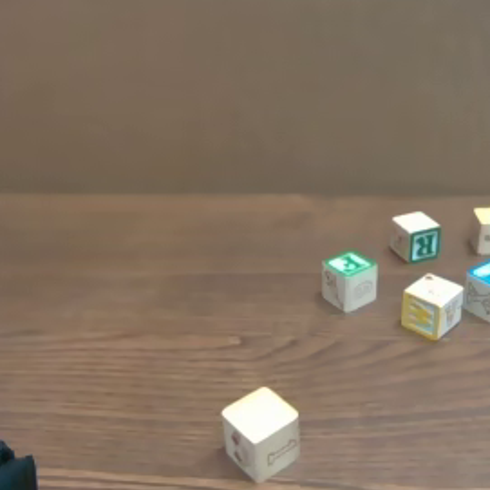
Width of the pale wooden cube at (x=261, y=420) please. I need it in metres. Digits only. 0.042
